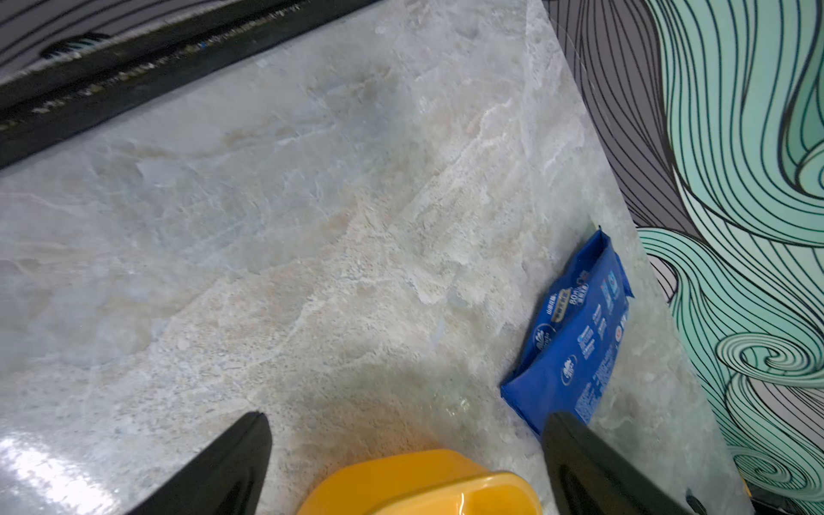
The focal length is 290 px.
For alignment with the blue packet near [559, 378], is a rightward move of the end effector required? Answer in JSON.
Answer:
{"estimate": true}
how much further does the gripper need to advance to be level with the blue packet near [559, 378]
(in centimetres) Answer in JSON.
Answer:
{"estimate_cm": 13.0}
